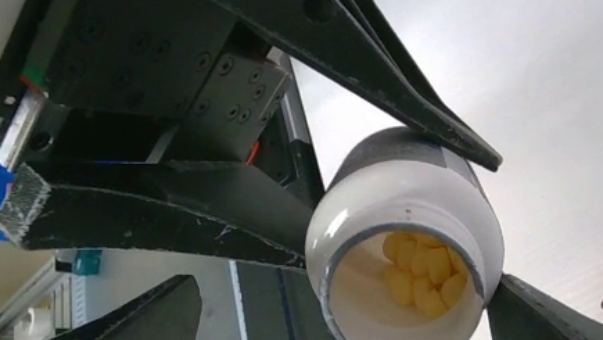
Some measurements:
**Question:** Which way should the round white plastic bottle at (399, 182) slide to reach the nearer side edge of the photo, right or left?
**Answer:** Right.

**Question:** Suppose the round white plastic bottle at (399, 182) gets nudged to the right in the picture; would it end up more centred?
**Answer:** No.

